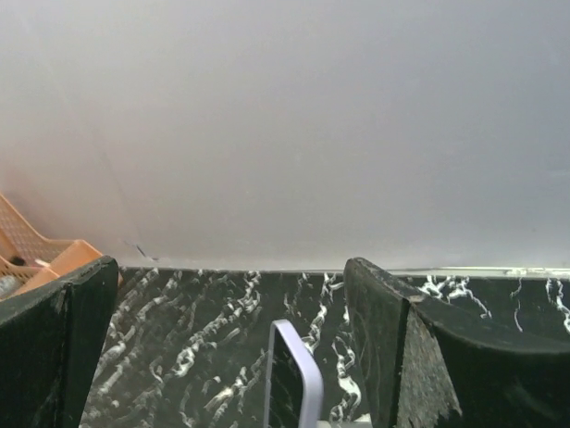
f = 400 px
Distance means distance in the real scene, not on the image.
How far do you reckon point (304, 199) is from point (484, 286)? No need to be exact.
24cm
I want to know how far point (253, 186) is from the camera. No need to be exact.
59cm
Out of point (169, 151) and point (221, 349), which one is the farther away?
point (169, 151)
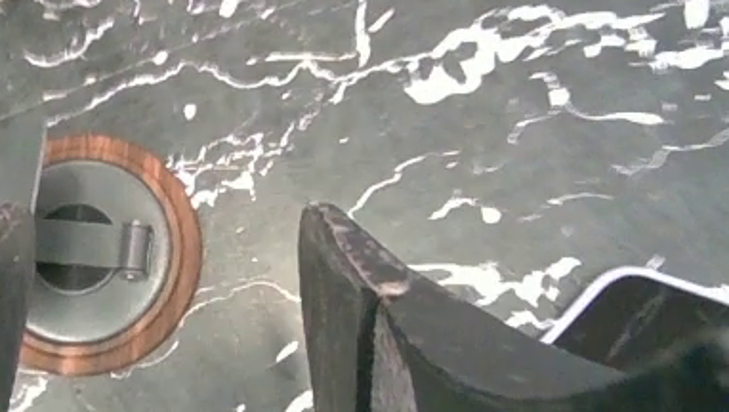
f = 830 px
How far do you reckon point (352, 121) is from point (638, 288)? No need to be exact.
12cm
I want to know how far point (661, 75) is from the camera. No need to be exact.
36cm
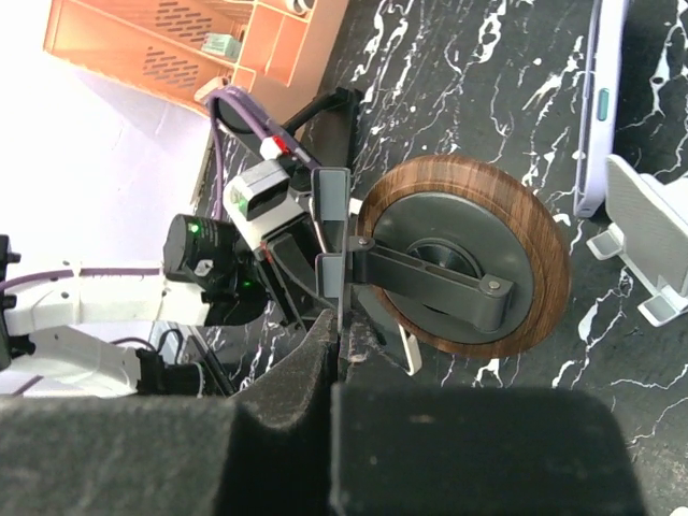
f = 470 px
How far do you reckon point (244, 232) is from point (203, 244)? No need to be exact.
6cm
I want to know how far point (203, 244) is from the camera. No need to be exact.
44cm
